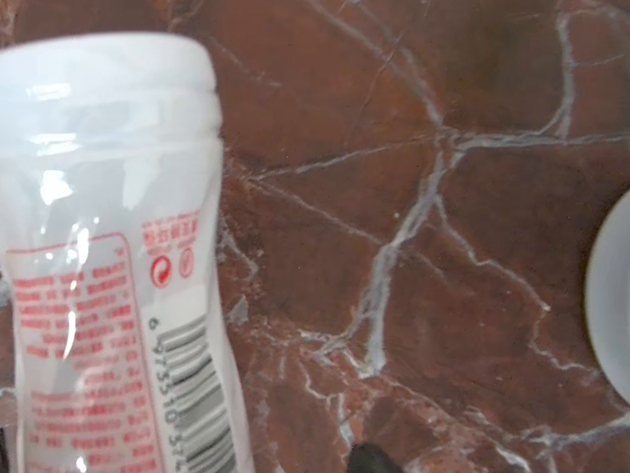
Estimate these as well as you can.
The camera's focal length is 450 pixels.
[INFO] pixel (195, 97)/pixel (353, 42) closer to camera: Pixel (195, 97).
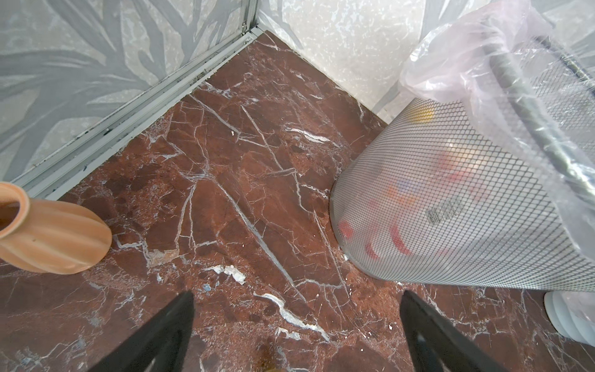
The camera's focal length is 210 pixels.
[INFO] pixel (427, 245)/pixel (194, 68) closer to camera: Pixel (427, 245).
